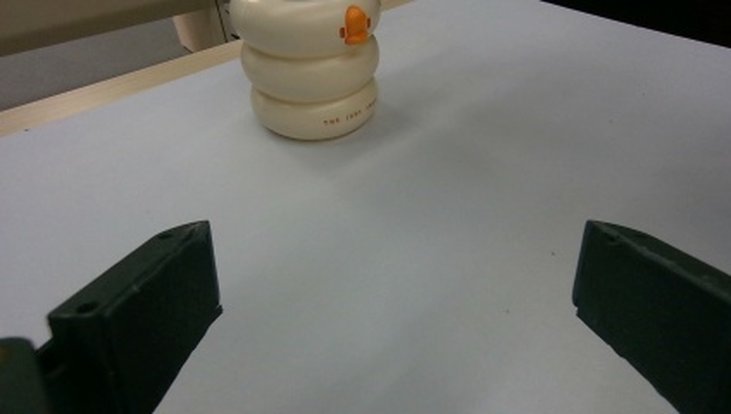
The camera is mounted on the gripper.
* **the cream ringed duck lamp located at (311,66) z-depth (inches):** 10
